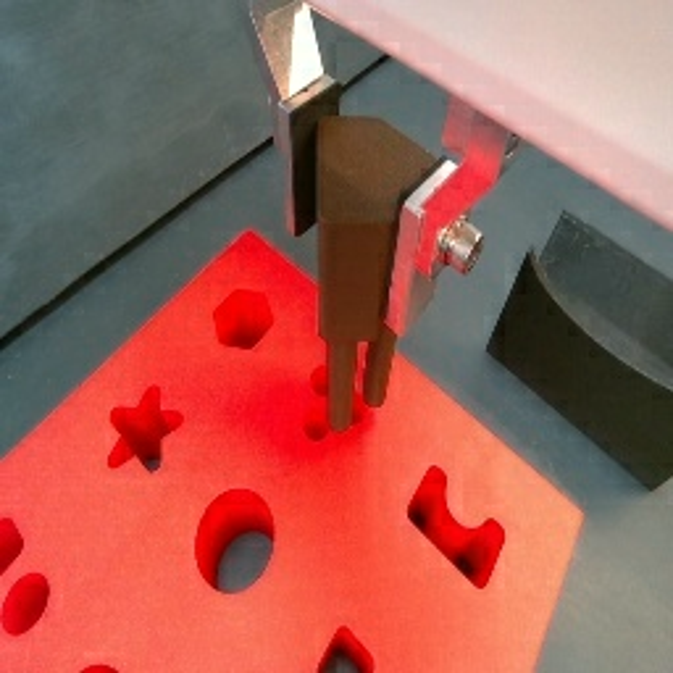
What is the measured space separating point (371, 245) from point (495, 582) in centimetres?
13.2

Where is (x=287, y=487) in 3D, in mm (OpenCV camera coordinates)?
(-19, 53, 196)

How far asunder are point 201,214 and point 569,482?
0.31 m

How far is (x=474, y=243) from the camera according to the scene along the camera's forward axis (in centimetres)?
10.9

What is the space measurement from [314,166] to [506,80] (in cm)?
8.8

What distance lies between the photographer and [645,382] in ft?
0.73

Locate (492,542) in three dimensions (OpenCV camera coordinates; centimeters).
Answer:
(7.8, 7.3, 19.5)

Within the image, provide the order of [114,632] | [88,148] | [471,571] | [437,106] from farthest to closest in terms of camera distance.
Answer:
1. [437,106]
2. [88,148]
3. [471,571]
4. [114,632]

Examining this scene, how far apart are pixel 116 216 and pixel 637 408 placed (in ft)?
1.21

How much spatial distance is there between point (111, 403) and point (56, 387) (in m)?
0.09

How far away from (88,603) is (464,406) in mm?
224

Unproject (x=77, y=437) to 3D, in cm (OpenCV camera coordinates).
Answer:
(-12.5, 3.7, 20.4)

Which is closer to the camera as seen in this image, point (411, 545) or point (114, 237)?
point (411, 545)

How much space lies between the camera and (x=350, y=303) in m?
0.13

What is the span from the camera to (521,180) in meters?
0.39

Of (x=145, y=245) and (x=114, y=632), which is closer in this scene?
(x=114, y=632)

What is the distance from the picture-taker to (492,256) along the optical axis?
0.34 m

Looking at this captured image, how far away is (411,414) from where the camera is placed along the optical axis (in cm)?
21.5

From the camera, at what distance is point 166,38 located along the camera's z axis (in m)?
0.34

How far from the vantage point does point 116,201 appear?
0.32m

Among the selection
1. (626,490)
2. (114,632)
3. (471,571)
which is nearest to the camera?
(114,632)

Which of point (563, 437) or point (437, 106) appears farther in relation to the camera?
point (437, 106)

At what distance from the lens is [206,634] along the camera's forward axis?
6.56 inches
